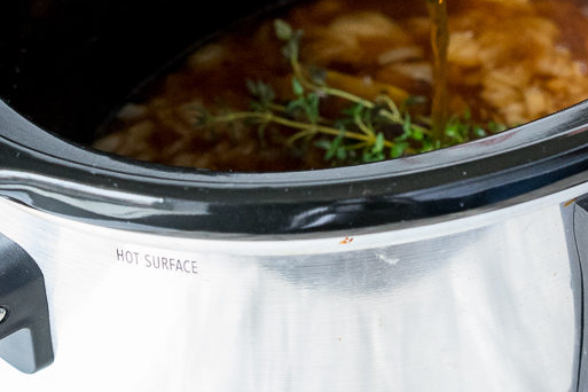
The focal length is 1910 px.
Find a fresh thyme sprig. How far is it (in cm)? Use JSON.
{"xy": [342, 116], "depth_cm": 83.2}
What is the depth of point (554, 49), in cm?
85.9
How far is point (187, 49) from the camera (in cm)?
86.8
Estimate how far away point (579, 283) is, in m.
0.636
